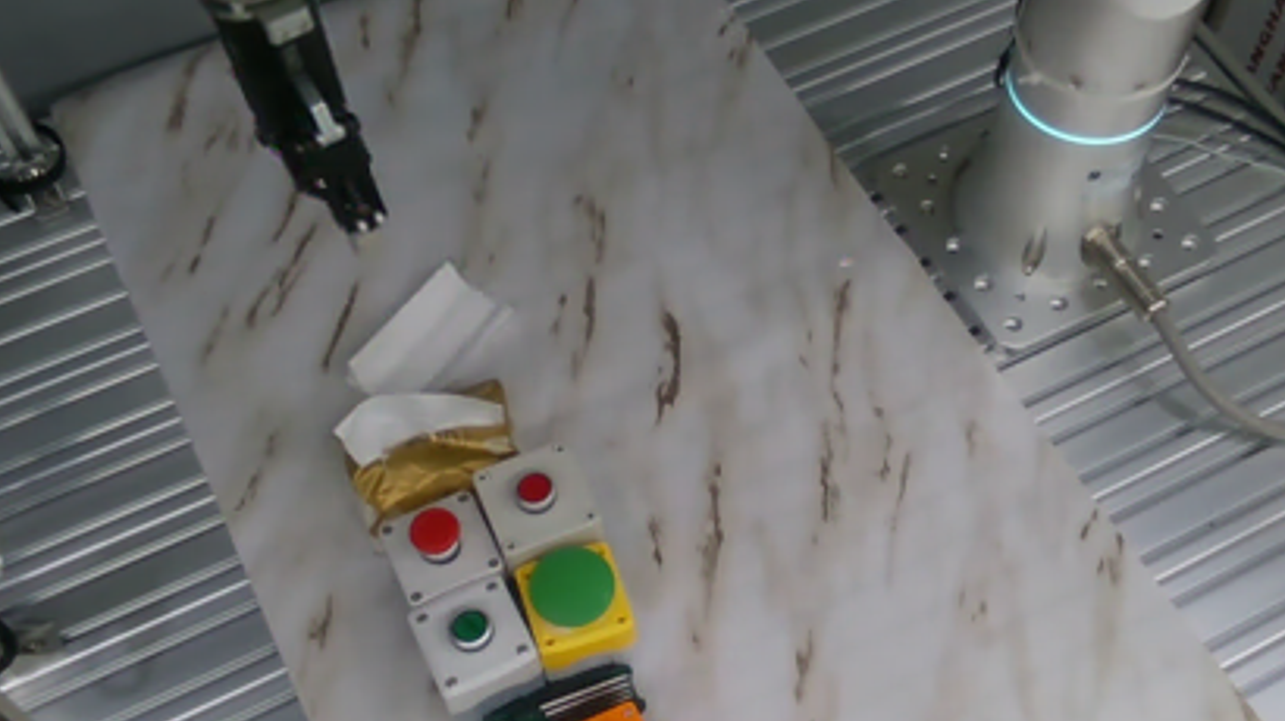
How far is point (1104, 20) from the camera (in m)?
0.99
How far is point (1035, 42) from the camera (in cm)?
104.8
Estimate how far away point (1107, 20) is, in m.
0.99
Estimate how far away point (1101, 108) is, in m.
1.06
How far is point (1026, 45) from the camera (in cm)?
106.2
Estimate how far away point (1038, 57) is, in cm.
105.3
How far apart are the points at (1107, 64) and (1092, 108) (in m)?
0.04
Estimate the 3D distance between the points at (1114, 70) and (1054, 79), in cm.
4.5
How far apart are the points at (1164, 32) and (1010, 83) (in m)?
0.13
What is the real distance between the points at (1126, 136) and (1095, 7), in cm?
13.6
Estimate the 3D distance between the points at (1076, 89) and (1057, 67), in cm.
2.2
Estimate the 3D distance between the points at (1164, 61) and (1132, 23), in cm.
5.9
